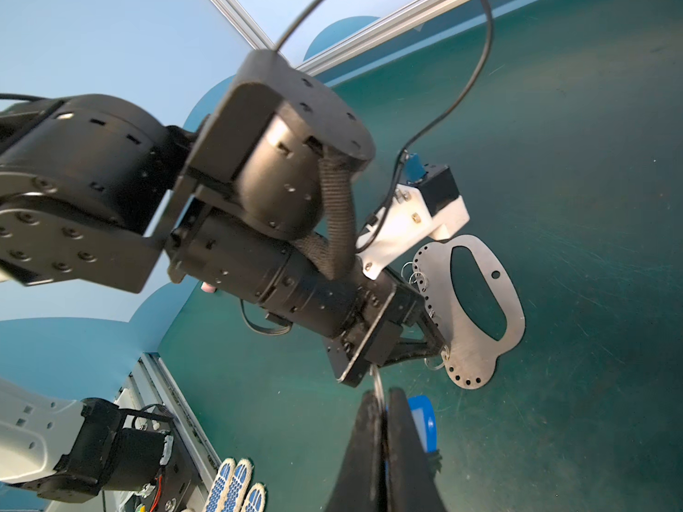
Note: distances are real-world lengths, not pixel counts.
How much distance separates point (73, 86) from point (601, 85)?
0.862 m

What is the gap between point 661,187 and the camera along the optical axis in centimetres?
21.2

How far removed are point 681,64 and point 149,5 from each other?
0.902 m

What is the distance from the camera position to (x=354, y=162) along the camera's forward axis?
14.4 centimetres

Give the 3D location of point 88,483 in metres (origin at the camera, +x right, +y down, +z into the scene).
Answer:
(-0.277, 0.234, 0.412)

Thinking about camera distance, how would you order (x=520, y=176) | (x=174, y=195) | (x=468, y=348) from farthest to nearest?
(x=520, y=176)
(x=468, y=348)
(x=174, y=195)

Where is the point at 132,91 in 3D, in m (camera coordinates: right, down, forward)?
(-0.432, -0.324, 0.682)

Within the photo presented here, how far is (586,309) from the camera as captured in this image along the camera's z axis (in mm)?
217

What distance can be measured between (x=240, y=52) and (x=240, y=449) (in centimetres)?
80.6

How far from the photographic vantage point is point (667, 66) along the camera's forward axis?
0.243 m

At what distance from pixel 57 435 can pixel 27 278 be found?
0.302 m

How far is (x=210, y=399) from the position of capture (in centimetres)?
50.1

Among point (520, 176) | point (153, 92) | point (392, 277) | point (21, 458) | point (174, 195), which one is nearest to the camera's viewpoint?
point (174, 195)

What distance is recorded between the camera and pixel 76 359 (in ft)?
2.292

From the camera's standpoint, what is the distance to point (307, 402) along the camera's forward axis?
368 millimetres

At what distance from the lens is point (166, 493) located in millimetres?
451

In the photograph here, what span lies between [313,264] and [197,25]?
0.800 metres

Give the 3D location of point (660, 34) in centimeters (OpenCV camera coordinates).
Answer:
(32.4, -21.0, 25.9)

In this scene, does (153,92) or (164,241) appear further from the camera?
(153,92)

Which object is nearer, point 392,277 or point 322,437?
point 392,277

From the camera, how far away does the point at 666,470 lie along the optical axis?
0.163 metres

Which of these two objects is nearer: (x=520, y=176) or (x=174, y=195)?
(x=174, y=195)

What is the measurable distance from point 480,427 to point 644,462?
0.096m
